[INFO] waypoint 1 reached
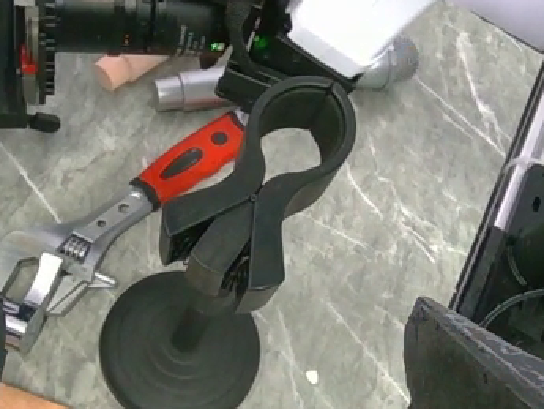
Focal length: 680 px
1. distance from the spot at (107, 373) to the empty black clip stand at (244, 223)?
Around 22.8 cm, point to point.
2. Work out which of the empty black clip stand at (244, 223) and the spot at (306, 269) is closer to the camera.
Going with the empty black clip stand at (244, 223).
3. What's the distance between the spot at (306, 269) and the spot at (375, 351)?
Looks like 8.0 cm.
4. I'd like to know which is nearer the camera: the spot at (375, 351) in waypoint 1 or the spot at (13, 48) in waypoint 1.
The spot at (13, 48) in waypoint 1.
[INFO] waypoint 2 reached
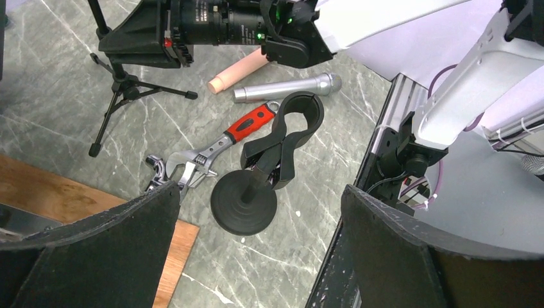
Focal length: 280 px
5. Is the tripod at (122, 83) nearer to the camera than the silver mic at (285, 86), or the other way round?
It looks like the tripod is nearer.
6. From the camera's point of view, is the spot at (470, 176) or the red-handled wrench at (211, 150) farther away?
The spot at (470, 176) is further.
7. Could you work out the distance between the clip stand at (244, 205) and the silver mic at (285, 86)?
It's about 25.5 cm.
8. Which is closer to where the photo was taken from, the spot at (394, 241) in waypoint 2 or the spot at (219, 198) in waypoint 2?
It looks like the spot at (394, 241) in waypoint 2 is nearer.
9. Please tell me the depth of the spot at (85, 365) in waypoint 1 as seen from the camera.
Estimated at 44.5 cm.
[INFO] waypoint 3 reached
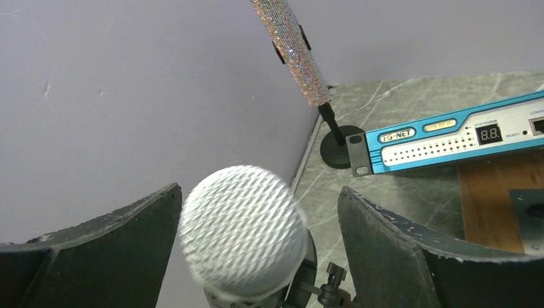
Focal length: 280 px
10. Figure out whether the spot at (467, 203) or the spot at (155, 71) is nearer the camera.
The spot at (155, 71) is nearer the lens.
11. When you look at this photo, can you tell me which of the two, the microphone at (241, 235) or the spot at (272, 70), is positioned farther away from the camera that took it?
Farther: the spot at (272, 70)
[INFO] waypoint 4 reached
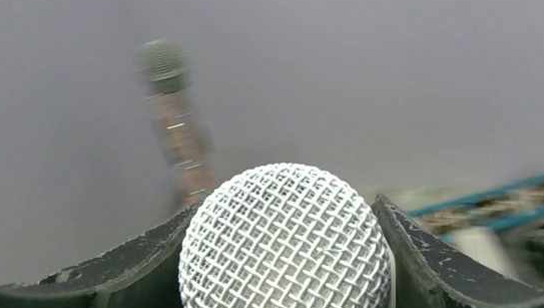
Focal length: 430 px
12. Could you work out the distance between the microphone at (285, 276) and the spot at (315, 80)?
It's about 66.9 cm.
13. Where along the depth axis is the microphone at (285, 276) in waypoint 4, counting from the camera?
That's 9.0 cm.
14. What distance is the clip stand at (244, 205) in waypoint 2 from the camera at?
The depth is 44.6 cm.
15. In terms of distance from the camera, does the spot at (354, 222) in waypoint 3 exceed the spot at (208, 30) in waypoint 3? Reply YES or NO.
NO
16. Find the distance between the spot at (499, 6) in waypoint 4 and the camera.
Estimated at 60.2 cm.
